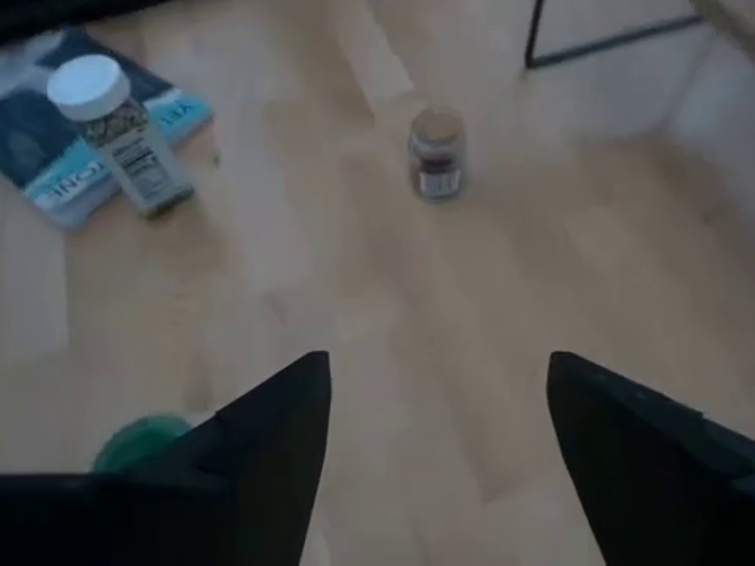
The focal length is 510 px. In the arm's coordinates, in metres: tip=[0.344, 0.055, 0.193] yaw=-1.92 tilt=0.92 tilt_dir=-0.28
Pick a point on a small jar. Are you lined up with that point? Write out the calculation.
Small jar: at (88, 84)
Spot straight below the gripper: (443, 509)
Offset right in the picture: about -0.200 m
Offset up in the picture: about 0.219 m
Picture right, in the arm's axes = (cos(yaw), sin(yaw)) = (cos(-1.92), sin(-1.92)) = (-0.342, -0.940)
Picture up, in the arm's axes = (-sin(yaw), cos(yaw)) = (0.940, -0.342)
Move = offset right * picture right + offset up * picture up = -0.200 * (-0.342, -0.940) + 0.219 * (0.940, -0.342) = (0.274, 0.113) m
Target = tip + move = (0.344, 0.055) + (0.274, 0.113) = (0.618, 0.168) m
Distance to move = sqrt(0.274^2 + 0.113^2) = 0.296 m
Lined up (within 0.02 m)? 0.296 >= 0.02, so no
